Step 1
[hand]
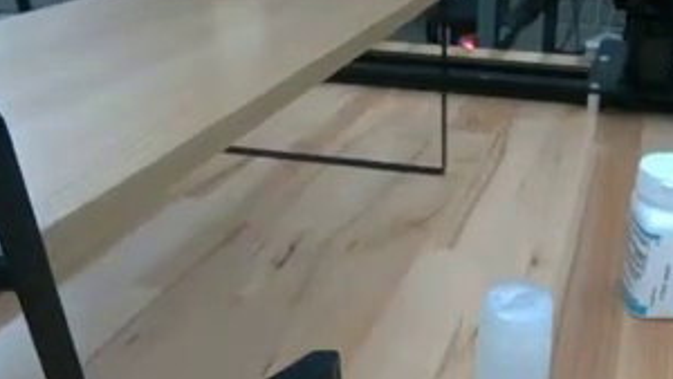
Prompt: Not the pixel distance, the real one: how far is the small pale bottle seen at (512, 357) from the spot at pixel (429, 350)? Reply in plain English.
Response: Measured point to point, the small pale bottle seen at (512, 357) and the spot at pixel (429, 350) are 8.2 cm apart.

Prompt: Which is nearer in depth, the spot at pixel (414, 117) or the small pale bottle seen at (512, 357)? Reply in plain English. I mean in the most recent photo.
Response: Measured from the camera, the closer of the spot at pixel (414, 117) and the small pale bottle seen at (512, 357) is the small pale bottle seen at (512, 357).

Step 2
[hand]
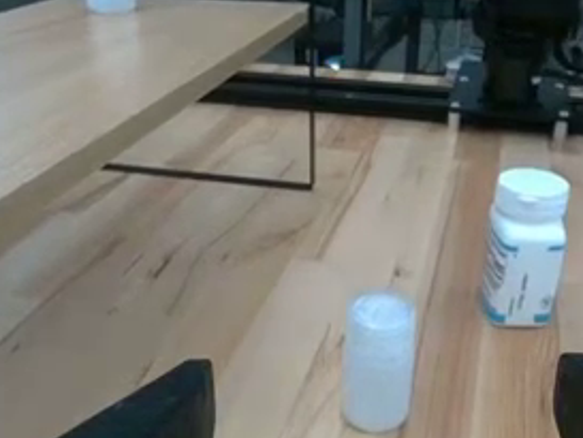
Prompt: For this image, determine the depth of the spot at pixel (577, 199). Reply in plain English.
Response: From where the picture was taken, the spot at pixel (577, 199) is about 56.4 cm away.

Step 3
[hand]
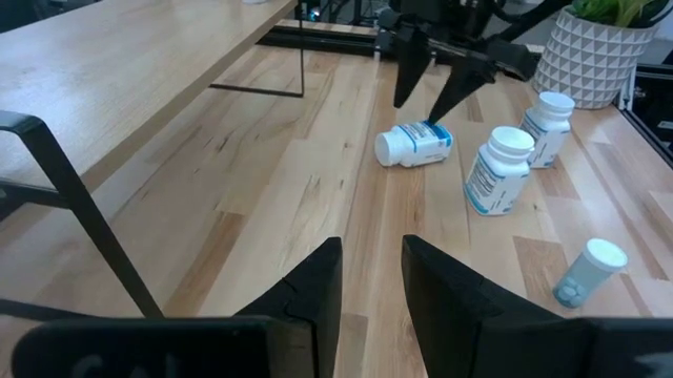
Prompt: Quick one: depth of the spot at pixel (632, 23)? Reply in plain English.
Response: The camera sees the spot at pixel (632, 23) at a depth of 49.2 cm.

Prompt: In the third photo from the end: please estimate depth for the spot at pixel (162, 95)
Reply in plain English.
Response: The spot at pixel (162, 95) sits 29.4 cm from the camera.

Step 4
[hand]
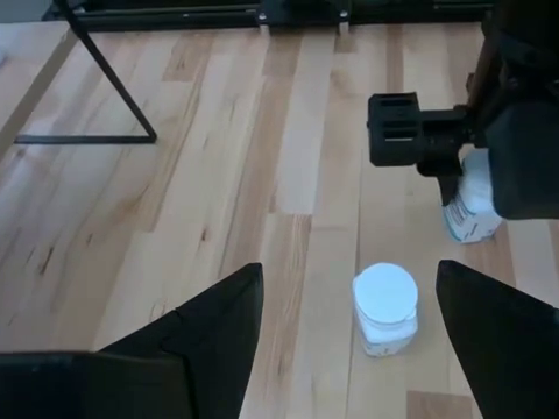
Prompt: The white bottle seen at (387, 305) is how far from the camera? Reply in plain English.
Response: Judging by eye, the white bottle seen at (387, 305) is 22.6 cm from the camera.

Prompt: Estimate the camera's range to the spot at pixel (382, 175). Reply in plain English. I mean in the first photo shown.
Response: The spot at pixel (382, 175) lies at roughly 58.8 cm from the camera.

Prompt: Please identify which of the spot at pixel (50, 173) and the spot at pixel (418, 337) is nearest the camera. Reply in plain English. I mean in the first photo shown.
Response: Between the spot at pixel (50, 173) and the spot at pixel (418, 337), the one closer to the camera is the spot at pixel (50, 173).

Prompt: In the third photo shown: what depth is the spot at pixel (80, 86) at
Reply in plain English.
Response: The spot at pixel (80, 86) is at a depth of 22.5 cm.

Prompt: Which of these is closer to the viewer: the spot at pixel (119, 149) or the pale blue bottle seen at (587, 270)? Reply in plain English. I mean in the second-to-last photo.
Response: Between the spot at pixel (119, 149) and the pale blue bottle seen at (587, 270), the one more in the foreground is the spot at pixel (119, 149).

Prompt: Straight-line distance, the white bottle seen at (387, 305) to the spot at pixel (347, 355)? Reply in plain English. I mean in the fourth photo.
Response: The direct distance between the white bottle seen at (387, 305) and the spot at pixel (347, 355) works out to 8.9 cm.

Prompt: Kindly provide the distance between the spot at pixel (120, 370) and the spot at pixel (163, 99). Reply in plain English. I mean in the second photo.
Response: The segment joining the spot at pixel (120, 370) and the spot at pixel (163, 99) has a length of 15.3 cm.

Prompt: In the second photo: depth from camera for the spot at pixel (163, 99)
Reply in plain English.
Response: The image puts the spot at pixel (163, 99) at a depth of 30.7 cm.

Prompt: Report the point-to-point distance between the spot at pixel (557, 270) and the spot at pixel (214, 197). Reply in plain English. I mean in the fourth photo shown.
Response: The spot at pixel (557, 270) and the spot at pixel (214, 197) sit about 32.3 cm from each other.

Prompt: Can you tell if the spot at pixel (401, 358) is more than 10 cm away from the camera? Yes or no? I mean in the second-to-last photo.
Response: Yes.

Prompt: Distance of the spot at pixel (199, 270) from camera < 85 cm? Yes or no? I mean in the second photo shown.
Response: Yes.

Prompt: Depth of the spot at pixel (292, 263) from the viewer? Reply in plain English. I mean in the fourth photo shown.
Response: From where the picture was taken, the spot at pixel (292, 263) is about 34.3 cm away.

